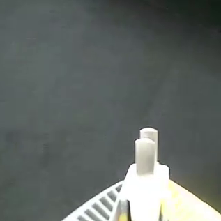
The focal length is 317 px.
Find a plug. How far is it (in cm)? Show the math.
Location: (147, 177)
Edges: (120, 198), (160, 204)
Apparent span = √((160 - 120)² + (204 - 198)²) = 40 px
Physical span ≈ 1.5 cm
Distance from the camera = focal length · physical span / apparent span = 317 · 1.5 / 40 = 11.9 cm
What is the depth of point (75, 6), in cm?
33.4
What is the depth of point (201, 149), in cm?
31.6
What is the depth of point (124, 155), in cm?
30.1
